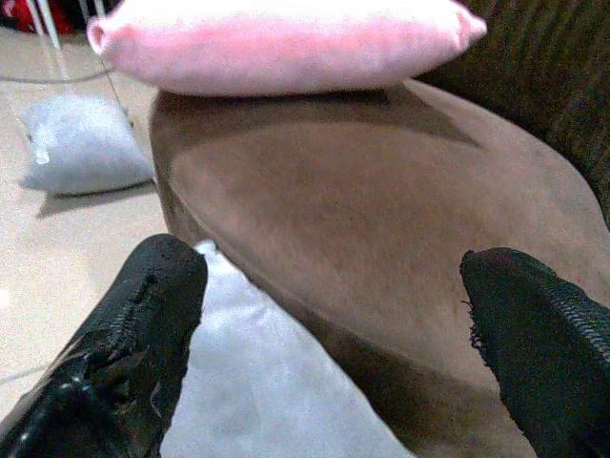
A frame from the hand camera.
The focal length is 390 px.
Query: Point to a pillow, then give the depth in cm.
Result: <258, 382>, 29.4 cm
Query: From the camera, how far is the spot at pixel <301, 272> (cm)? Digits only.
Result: 32.9
